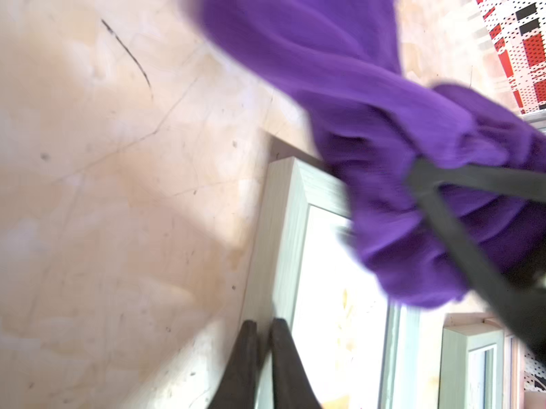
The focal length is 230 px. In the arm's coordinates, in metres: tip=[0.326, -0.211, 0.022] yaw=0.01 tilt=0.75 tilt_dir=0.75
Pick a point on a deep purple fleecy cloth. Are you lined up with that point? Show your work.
Deep purple fleecy cloth: at (321, 47)
Spot straight below the gripper: (246, 320)
Gap right in the picture ≈ 0.022 m
Gap up in the picture ≈ 0.112 m
Picture right, in the arm's axes = (cos(yaw), sin(yaw)) = (cos(0.01), sin(0.01)) = (1.000, 0.010)
Picture up, in the arm's axes = (-sin(yaw), cos(yaw)) = (-0.010, 1.000)
Move = gap right × picture right + gap up × picture up = 0.022 × (1.000, 0.010) + 0.112 × (-0.010, 1.000) = (0.021, 0.112) m
Target = tip + move = (0.326, -0.211) + (0.021, 0.112) = (0.347, -0.099) m
Length of the move = √(0.021² + 0.112²) = 0.114 m
Lined up (within 0.02 m)? 0.114 ≥ 0.02, so no
